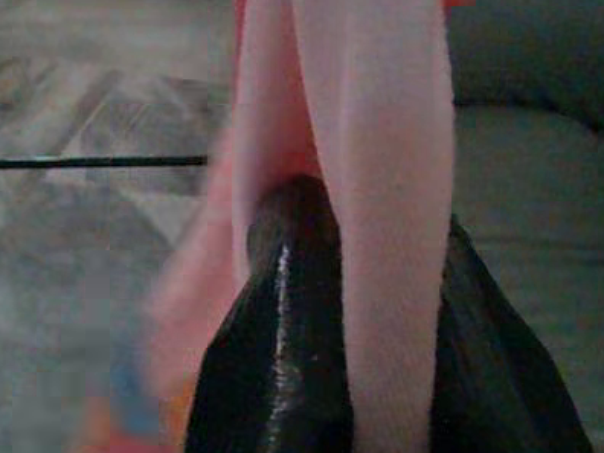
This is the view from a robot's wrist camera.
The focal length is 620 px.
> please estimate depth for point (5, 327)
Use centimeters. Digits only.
81.4
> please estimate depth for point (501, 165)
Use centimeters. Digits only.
49.4
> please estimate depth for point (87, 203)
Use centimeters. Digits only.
95.7
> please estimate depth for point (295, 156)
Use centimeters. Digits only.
8.8
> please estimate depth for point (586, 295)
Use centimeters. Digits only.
44.1
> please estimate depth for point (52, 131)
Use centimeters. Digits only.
104.7
